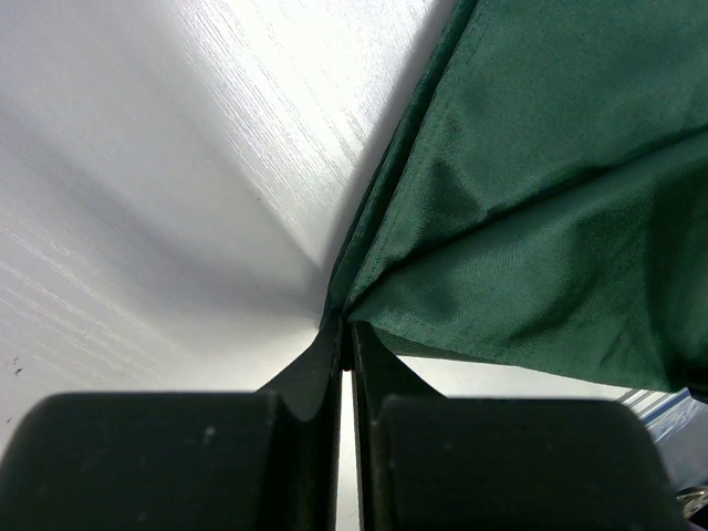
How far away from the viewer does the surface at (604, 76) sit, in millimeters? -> 136 millimeters.
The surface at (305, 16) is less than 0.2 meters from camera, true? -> Yes.
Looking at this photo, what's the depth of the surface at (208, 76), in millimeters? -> 97 millimeters.
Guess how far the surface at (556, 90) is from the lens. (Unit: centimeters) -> 13.2 centimeters.
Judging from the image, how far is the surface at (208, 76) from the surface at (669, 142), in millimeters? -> 167 millimeters.
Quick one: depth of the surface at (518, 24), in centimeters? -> 11.7 centimeters.
